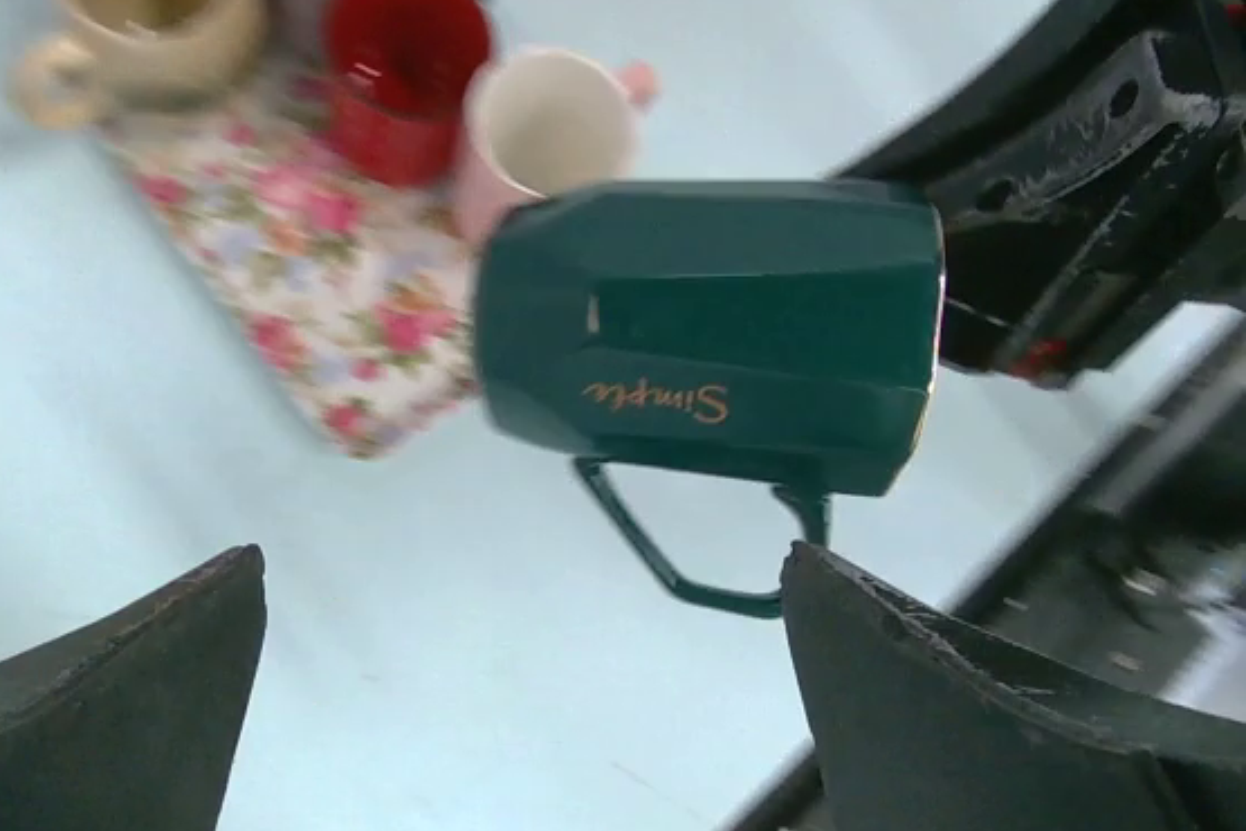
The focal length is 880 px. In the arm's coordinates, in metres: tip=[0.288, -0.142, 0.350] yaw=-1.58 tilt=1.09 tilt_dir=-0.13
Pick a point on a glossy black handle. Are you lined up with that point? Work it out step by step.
Glossy black handle: pixel (813, 510)
Where the gripper would land if lowered vertically: (398, 615)
Error right in the image ~ 0.090 m
Error up in the image ~ 0.019 m
Image right, in the arm's axes = (cos(yaw), sin(yaw)) = (cos(-1.58), sin(-1.58)) = (-0.009, -1.000)
Image up, in the arm's axes = (-sin(yaw), cos(yaw)) = (1.000, -0.009)
Move = error right * image right + error up * image up = 0.090 * (-0.009, -1.000) + 0.019 * (1.000, -0.009) = (0.018, -0.090) m
Target = tip + move = (0.288, -0.142) + (0.018, -0.090) = (0.306, -0.232) m
Distance to move = sqrt(0.018**2 + (-0.090)**2) = 0.092 m
Lined up (within 0.02 m)? 0.092 >= 0.02, so no
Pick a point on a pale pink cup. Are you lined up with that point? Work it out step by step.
Pale pink cup: pixel (551, 117)
Where the gripper would land if lowered vertically: (398, 615)
Error right in the image ~ 0.071 m
Error up in the image ~ 0.258 m
Image right, in the arm's axes = (cos(yaw), sin(yaw)) = (cos(-1.58), sin(-1.58)) = (-0.009, -1.000)
Image up, in the arm's axes = (-sin(yaw), cos(yaw)) = (1.000, -0.009)
Move = error right * image right + error up * image up = 0.071 * (-0.009, -1.000) + 0.258 * (1.000, -0.009) = (0.257, -0.073) m
Target = tip + move = (0.288, -0.142) + (0.257, -0.073) = (0.545, -0.215) m
Distance to move = sqrt(0.257**2 + (-0.073)**2) = 0.267 m
Lined up (within 0.02 m)? 0.267 >= 0.02, so no
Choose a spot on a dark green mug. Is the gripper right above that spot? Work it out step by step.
Dark green mug: pixel (739, 331)
Where the gripper would land if lowered vertically: (398, 615)
Error right in the image ~ 0.060 m
Error up in the image ~ 0.059 m
Image right, in the arm's axes = (cos(yaw), sin(yaw)) = (cos(-1.58), sin(-1.58)) = (-0.009, -1.000)
Image up, in the arm's axes = (-sin(yaw), cos(yaw)) = (1.000, -0.009)
Move = error right * image right + error up * image up = 0.060 * (-0.009, -1.000) + 0.059 * (1.000, -0.009) = (0.058, -0.061) m
Target = tip + move = (0.288, -0.142) + (0.058, -0.061) = (0.346, -0.203) m
Distance to move = sqrt(0.058**2 + (-0.061)**2) = 0.084 m
Lined up (within 0.02 m)? 0.084 >= 0.02, so no
